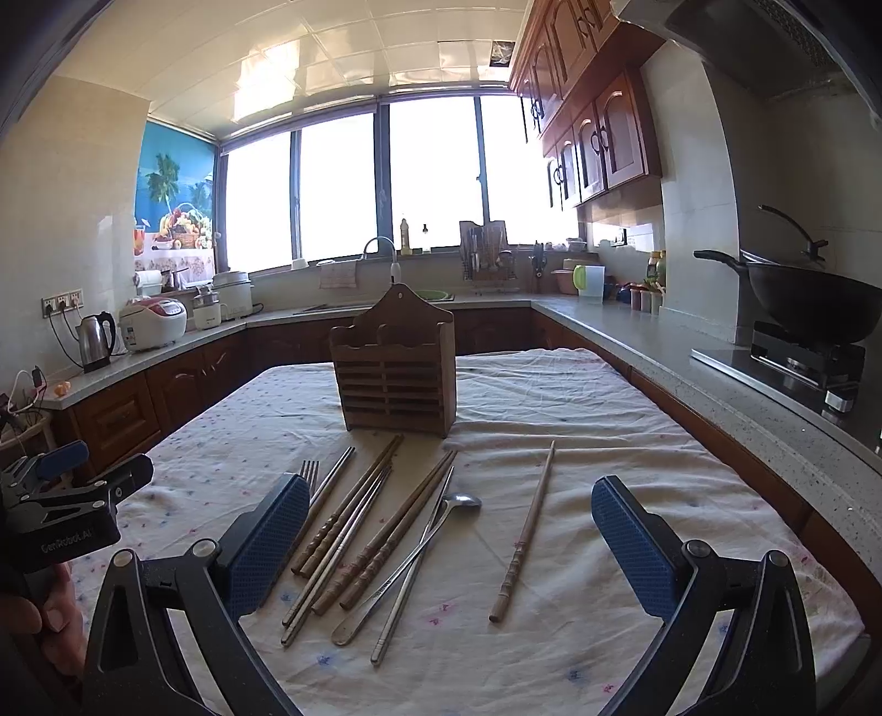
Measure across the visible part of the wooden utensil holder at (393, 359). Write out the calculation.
Physical size ≈ 18.8 cm
Edge pixels: (391, 287), (394, 430)
Apparent size = √((394 - 391)² + (430 - 287)²) = 143 px
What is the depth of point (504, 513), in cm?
26.9
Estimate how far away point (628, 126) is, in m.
0.761
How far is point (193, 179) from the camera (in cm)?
157.9
